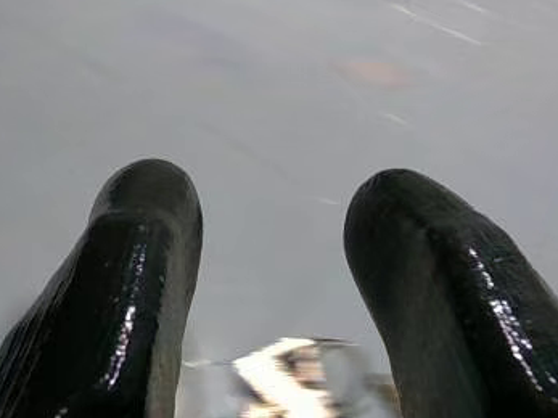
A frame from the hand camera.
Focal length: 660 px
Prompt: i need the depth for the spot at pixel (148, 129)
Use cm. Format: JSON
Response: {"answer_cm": 31.3}

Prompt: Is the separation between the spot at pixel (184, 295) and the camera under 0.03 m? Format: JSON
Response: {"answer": false}

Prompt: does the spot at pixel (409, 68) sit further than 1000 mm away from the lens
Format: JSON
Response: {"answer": false}

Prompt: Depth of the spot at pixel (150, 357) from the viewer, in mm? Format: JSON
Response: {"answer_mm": 63}

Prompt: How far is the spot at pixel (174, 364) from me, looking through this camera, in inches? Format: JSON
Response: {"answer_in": 3.0}

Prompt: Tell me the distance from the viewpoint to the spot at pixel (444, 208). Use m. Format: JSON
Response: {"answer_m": 0.085}

